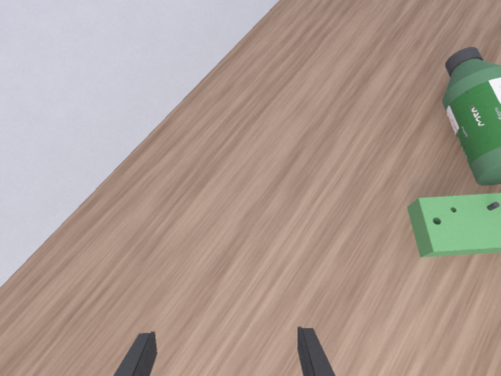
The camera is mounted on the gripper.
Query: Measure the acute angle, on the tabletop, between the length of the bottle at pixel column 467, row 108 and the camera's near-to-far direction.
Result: 3°
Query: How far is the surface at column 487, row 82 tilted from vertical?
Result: 66°
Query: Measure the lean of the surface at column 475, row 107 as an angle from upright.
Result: 35°
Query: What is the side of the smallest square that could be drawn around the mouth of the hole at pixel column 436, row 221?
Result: 0.007 metres
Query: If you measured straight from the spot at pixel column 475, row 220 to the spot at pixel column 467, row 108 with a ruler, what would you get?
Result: 0.102 metres
